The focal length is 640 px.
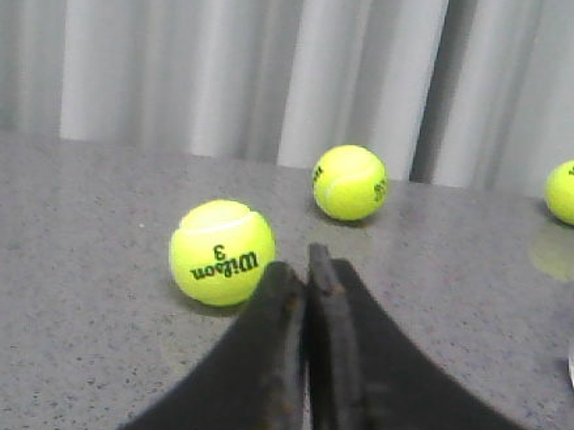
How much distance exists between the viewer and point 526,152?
714 mm

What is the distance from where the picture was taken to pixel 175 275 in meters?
0.41

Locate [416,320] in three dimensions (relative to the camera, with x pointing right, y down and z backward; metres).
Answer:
(0.088, 0.072, -0.444)

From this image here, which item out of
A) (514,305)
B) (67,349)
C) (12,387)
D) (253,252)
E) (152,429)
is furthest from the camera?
(514,305)

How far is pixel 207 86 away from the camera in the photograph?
0.65 m

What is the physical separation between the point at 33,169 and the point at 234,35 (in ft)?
0.75

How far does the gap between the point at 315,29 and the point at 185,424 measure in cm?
59.5

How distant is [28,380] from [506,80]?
54.5 cm

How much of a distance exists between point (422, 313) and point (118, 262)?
0.711 ft

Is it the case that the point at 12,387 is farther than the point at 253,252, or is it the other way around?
the point at 253,252

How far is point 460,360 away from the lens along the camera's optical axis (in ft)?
1.35

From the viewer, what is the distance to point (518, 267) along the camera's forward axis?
53.7 centimetres

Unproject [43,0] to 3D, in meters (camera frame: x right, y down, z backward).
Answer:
(-0.241, -0.212, -0.630)

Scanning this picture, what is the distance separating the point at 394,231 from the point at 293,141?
16.7 cm

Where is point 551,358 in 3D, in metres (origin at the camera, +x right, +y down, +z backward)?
(0.172, 0.093, -0.425)

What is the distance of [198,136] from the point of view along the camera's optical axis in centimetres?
67.6

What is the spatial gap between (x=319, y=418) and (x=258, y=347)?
24 millimetres

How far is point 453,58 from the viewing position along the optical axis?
0.66 meters

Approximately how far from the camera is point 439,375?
80 millimetres

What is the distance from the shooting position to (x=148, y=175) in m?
0.61

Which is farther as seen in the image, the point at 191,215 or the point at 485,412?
the point at 191,215

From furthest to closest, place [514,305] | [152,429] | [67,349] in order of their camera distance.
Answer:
[514,305] > [67,349] > [152,429]

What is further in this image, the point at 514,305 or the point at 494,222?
the point at 494,222
